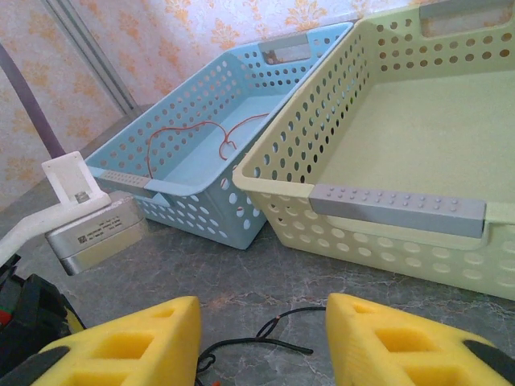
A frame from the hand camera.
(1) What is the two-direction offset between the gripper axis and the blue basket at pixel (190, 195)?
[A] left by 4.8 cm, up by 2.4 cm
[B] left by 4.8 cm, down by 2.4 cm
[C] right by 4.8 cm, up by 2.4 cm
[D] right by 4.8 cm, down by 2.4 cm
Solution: [B]
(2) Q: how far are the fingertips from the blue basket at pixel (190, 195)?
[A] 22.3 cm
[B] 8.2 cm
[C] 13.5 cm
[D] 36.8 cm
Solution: [C]
